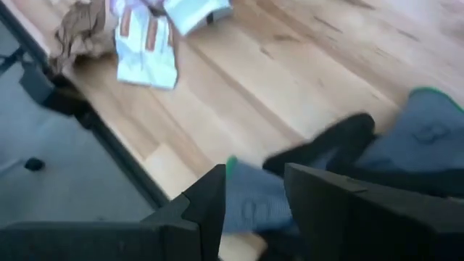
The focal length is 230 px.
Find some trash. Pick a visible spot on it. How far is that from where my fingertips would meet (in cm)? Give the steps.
Where the fingertips would meet: at (255, 172), depth: about 10.9 cm
Trash: at (143, 30), depth: about 26.8 cm
Ahead = object depth - fingertip depth = 26.8 - 10.9 = 15.9 cm
Right of the fingertips: about -11.3 cm
Down from the fingertips: about -13.6 cm
Straight-line distance = sqrt(ahead^2 + right^2 + down^2) = sqrt(15.9^2 + (-11.3)^2 + (-13.6)^2) = 23.8 cm
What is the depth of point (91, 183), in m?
1.081
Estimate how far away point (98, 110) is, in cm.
28.4
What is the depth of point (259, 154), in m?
0.241
